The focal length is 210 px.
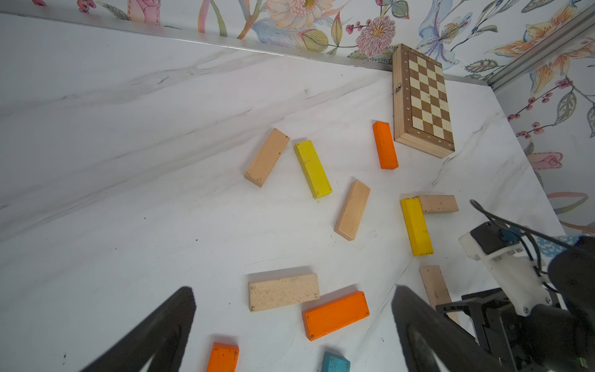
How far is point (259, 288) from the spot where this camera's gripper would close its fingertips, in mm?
176

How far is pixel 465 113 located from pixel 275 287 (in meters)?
0.596

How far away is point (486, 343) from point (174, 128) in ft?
1.489

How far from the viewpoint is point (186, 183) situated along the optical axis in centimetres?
27.9

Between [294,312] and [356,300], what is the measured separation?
0.277 feet

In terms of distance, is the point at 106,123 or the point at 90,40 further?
the point at 90,40

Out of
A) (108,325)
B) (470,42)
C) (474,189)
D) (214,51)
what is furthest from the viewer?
(470,42)

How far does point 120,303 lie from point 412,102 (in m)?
0.547

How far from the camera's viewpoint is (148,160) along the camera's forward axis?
0.899 ft

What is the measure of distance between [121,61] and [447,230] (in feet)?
1.959

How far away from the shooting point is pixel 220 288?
25.1 cm

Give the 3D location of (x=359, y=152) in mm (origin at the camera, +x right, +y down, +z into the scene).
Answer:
(118, -50, 384)

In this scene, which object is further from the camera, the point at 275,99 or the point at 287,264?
the point at 275,99

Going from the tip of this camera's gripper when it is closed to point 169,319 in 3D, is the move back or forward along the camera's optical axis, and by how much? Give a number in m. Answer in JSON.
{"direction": "back", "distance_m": 0.018}

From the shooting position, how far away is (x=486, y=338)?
228mm

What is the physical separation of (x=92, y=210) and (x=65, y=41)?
23.9 centimetres

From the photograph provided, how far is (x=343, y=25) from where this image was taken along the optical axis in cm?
43.2

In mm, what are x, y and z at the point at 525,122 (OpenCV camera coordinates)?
(661, -156, 597)

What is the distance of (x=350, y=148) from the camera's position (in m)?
0.380

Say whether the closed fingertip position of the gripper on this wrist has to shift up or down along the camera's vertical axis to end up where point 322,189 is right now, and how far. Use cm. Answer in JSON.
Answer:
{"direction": "up", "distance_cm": 3.9}

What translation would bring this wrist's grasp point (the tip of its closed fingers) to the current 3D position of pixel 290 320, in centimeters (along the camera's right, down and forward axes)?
(-0.5, 11.3, 16.7)

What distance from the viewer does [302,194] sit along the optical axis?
0.323 metres

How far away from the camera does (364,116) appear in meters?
0.417

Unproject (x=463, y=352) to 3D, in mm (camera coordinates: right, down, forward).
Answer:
(49, 47, 61)

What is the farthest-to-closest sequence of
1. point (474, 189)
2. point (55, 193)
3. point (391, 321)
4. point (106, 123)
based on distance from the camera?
point (474, 189) > point (391, 321) > point (106, 123) > point (55, 193)

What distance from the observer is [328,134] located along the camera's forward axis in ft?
1.231
